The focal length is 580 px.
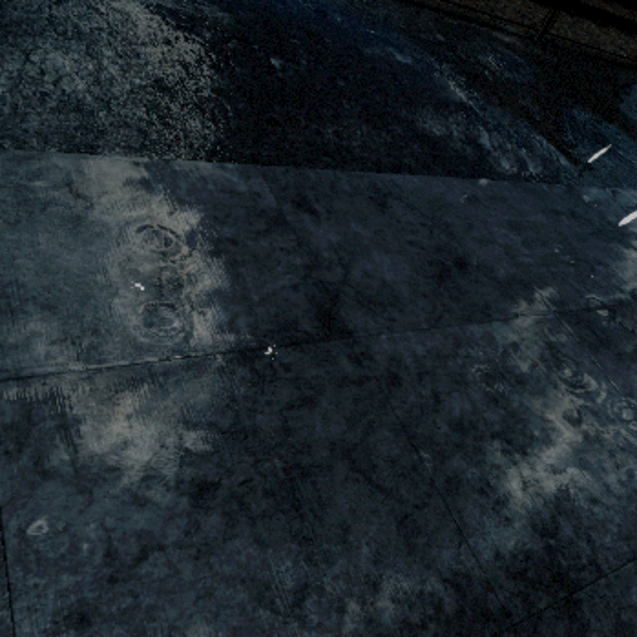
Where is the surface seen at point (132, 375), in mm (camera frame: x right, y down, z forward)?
(-634, 198, 2059)

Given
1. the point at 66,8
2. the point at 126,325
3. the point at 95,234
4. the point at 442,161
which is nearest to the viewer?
the point at 126,325

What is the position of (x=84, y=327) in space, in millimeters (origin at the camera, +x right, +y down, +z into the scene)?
(-820, 35, 2134)

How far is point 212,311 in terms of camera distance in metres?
2.39

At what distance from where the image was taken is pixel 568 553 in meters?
2.11

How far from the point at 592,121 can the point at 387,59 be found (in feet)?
10.8

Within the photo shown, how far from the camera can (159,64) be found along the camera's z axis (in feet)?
14.1

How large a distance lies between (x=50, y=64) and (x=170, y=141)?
878 mm

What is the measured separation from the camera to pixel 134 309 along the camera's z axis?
2264 mm

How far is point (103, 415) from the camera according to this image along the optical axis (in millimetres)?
1921

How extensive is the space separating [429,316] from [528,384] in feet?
1.86

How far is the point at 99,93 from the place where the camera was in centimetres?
398

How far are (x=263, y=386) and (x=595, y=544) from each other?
1423 millimetres

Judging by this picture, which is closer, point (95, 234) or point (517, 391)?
point (95, 234)

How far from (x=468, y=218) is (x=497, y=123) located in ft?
8.93

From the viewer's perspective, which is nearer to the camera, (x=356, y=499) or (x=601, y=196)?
(x=356, y=499)

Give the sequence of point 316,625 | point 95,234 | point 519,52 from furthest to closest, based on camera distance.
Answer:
point 519,52 > point 95,234 > point 316,625

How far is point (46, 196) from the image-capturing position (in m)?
2.54

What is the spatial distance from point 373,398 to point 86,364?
1063mm

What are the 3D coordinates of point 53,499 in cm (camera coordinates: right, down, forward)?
(-74, 51, 169)

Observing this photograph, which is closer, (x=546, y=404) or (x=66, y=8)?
(x=546, y=404)

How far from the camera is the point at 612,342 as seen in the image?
3203 mm

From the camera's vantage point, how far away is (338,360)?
2422mm
